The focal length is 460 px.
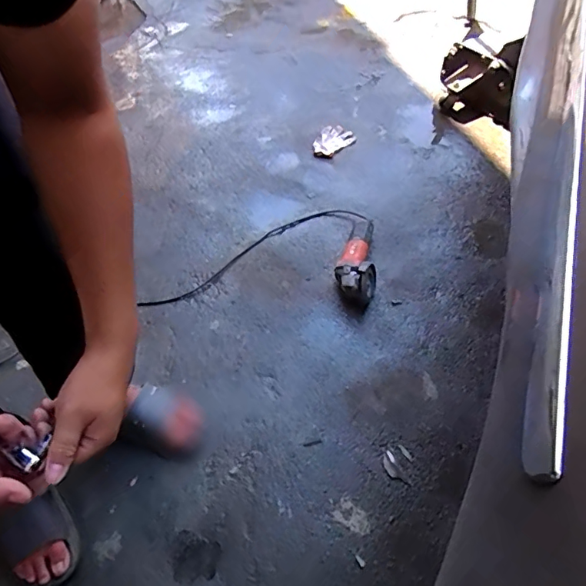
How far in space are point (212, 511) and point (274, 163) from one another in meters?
1.05

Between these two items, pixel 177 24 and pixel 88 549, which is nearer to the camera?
pixel 88 549

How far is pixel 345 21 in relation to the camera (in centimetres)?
211.9

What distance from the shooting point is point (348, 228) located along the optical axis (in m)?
1.30

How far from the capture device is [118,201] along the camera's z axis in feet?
1.44

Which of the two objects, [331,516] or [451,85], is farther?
[451,85]

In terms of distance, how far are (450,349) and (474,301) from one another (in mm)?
154

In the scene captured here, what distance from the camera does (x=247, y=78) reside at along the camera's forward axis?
1853mm

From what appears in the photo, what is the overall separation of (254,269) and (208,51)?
127.9cm

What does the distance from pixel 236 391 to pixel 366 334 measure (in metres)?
0.34

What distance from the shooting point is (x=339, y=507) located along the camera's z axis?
0.88 meters

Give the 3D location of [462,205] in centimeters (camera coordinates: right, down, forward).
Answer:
(49.8, -25.6, 135.8)

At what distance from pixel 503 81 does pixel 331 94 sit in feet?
1.99

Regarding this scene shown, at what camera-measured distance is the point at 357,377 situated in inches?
41.08

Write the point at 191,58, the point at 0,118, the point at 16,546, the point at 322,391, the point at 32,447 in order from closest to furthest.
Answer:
1. the point at 32,447
2. the point at 0,118
3. the point at 16,546
4. the point at 322,391
5. the point at 191,58

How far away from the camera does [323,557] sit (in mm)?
838

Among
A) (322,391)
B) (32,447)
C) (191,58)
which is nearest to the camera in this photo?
(32,447)

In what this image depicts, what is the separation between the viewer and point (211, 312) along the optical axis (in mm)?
1164

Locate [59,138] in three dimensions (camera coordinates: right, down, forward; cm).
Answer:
(-21.0, -13.9, 41.5)

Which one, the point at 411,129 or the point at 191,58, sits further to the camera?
the point at 191,58

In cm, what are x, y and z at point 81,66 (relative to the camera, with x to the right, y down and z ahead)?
(-18.1, -19.4, 39.6)

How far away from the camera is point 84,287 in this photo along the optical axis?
445mm

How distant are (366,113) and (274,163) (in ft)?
1.34
